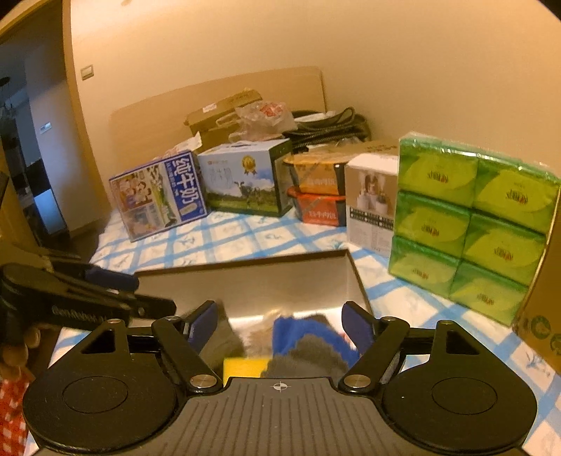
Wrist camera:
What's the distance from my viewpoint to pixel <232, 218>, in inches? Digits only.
31.3

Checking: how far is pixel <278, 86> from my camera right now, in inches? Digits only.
56.8

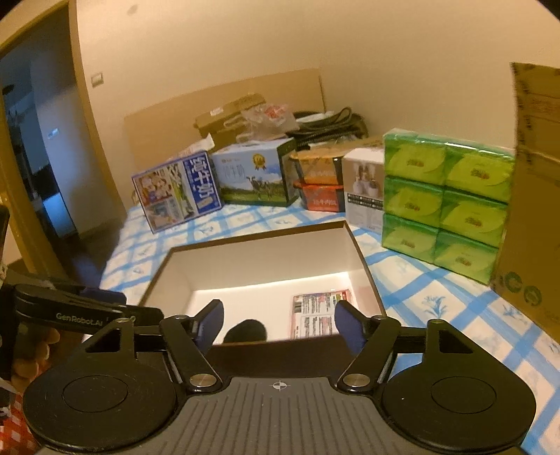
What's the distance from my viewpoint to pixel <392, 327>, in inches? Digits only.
3.4

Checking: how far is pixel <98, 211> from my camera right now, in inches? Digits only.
97.4

